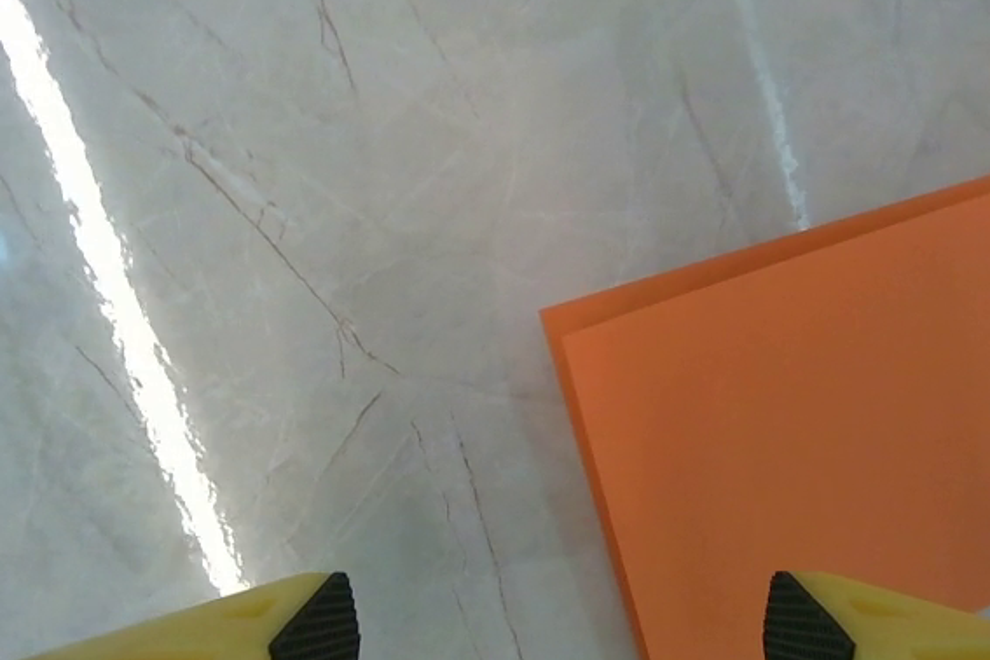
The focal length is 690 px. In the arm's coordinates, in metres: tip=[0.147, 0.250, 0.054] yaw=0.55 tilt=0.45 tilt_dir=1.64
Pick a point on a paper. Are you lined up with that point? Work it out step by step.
Paper: at (856, 488)
Where the gripper would land: (510, 512)
Offset right in the image ≈ 0.075 m
Offset up in the image ≈ 0.001 m
Image right, in the arm's axes = (cos(yaw), sin(yaw)) = (cos(0.55), sin(0.55)) = (0.853, 0.523)
Image up, in the arm's axes = (-sin(yaw), cos(yaw)) = (-0.523, 0.853)
Move = offset right * image right + offset up * image up = 0.075 * (0.853, 0.523) + 0.001 * (-0.523, 0.853) = (0.063, 0.040) m
New position = tip + move = (0.147, 0.250) + (0.063, 0.040) = (0.210, 0.290) m
Length of the move = sqrt(0.063^2 + 0.040^2) = 0.075 m
Lined up (within 0.02 m)? 0.075 >= 0.02, so no
